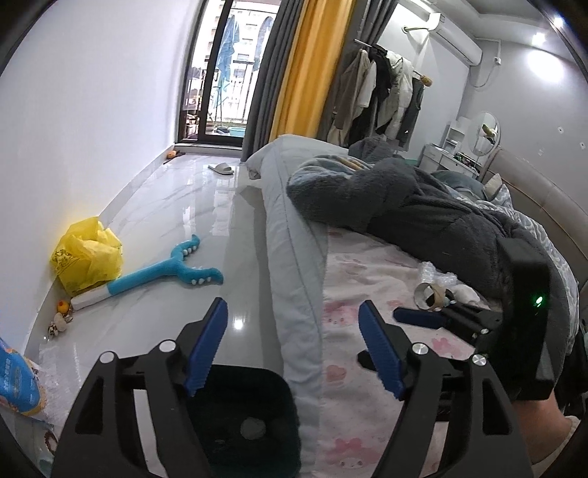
Q1. Give me the depth of the point at (428,294).
A1. It's 310 millimeters away.

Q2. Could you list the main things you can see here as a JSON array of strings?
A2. ["bed", "grey blanket", "curtains", "hanging clothes", "air conditioner", "round mirror", "plastic bag", "black bin", "long stick-like tool with a forked end", "glass door", "robot grippers"]

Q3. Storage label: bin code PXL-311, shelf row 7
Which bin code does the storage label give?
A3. PXL-311

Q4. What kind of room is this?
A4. A bedroom

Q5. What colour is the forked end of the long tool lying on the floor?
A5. Teal blue

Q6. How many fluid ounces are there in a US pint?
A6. There are 16 US fluid ounces in a US pint.

